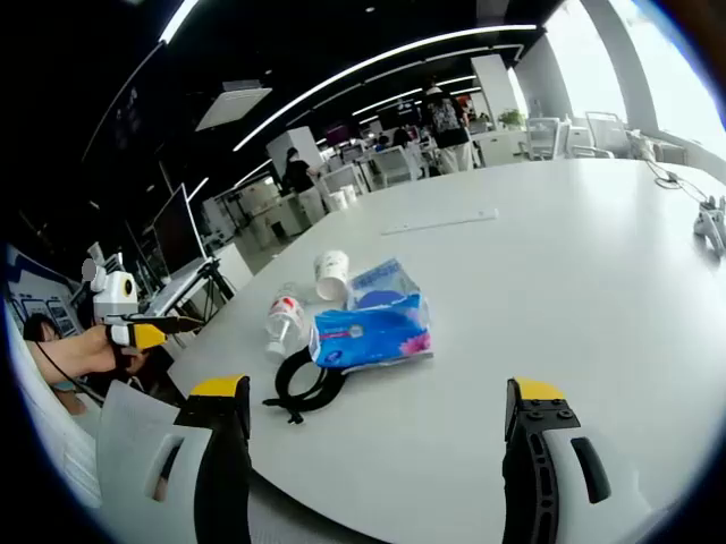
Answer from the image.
The real width of the white paper cup at column 331, row 265 is roughly 0.057 m.
The actual distance between the white paper cup at column 331, row 265 and the monitor at column 177, row 237 is close to 0.575 m.
